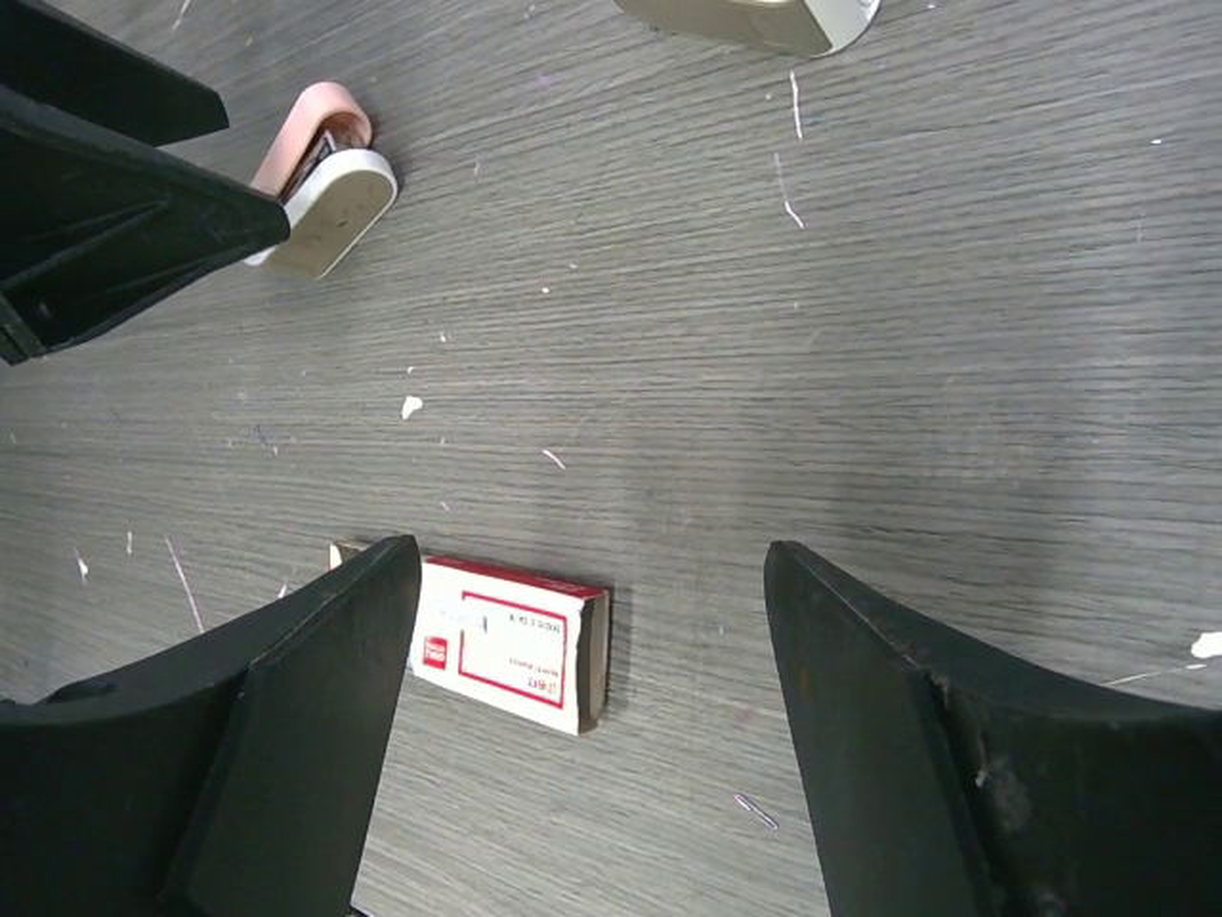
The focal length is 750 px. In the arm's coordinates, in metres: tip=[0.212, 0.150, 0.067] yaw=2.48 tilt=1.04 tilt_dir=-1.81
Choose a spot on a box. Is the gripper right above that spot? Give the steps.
Box: pixel (506, 639)
Going straight down, the gripper lands at: (716, 540)
Offset right in the picture ≈ -0.063 m
Offset up in the picture ≈ -0.031 m
Picture right, in the arm's axes = (cos(yaw), sin(yaw)) = (cos(2.48), sin(2.48)) = (-0.789, 0.614)
Picture up, in the arm's axes = (-sin(yaw), cos(yaw)) = (-0.614, -0.789)
Move = offset right × picture right + offset up × picture up = -0.063 × (-0.789, 0.614) + (-0.031) × (-0.614, -0.789) = (0.069, -0.014) m
New position = tip + move = (0.212, 0.150) + (0.069, -0.014) = (0.281, 0.136) m
Distance to move = √(0.069² + (-0.014)²) = 0.070 m
Lined up (within 0.02 m)? 0.070 ≥ 0.02, so no
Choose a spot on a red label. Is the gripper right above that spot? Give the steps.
Red label: pixel (434, 648)
Going straight down, the gripper lands at: (716, 540)
Offset right in the picture ≈ -0.094 m
Offset up in the picture ≈ -0.038 m
Picture right, in the arm's axes = (cos(yaw), sin(yaw)) = (cos(2.48), sin(2.48)) = (-0.789, 0.614)
Picture up, in the arm's axes = (-sin(yaw), cos(yaw)) = (-0.614, -0.789)
Move = offset right × picture right + offset up × picture up = -0.094 × (-0.789, 0.614) + (-0.038) × (-0.614, -0.789) = (0.097, -0.028) m
New position = tip + move = (0.212, 0.150) + (0.097, -0.028) = (0.309, 0.122) m
Distance to move = √(0.097² + (-0.028)²) = 0.101 m
Lined up (within 0.02 m)? 0.101 ≥ 0.02, so no
